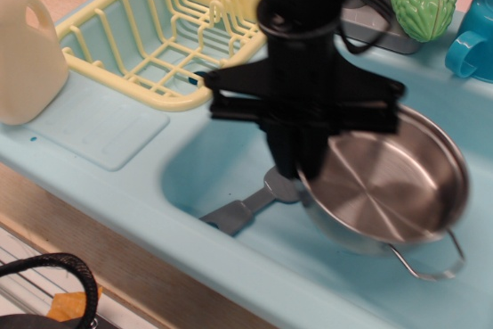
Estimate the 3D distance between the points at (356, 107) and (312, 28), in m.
0.07
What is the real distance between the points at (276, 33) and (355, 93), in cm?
5.7
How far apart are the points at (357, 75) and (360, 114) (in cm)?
2.1
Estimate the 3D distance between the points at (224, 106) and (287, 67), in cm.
5.3
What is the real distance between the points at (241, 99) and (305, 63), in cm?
5.6
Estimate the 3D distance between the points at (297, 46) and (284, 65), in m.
0.01
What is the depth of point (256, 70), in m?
0.28
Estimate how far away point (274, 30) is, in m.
0.23
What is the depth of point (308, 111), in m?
0.28
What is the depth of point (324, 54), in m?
0.24
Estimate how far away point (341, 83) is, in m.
0.27
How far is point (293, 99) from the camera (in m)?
0.27
